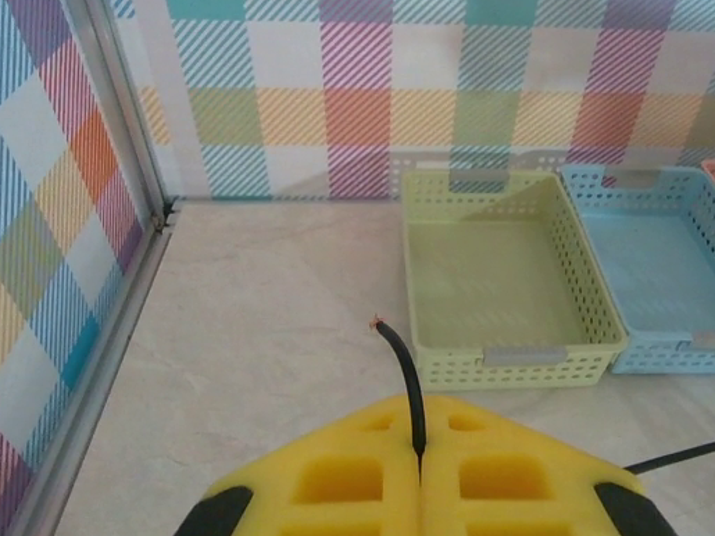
narrower than 290 mm, the smooth green plastic basket @ (514, 311)? Answer: Yes
How far is the smooth green plastic basket @ (514, 311) from the blue basket @ (705, 304)? Answer in millimetres. No need to be exact. Answer: 243
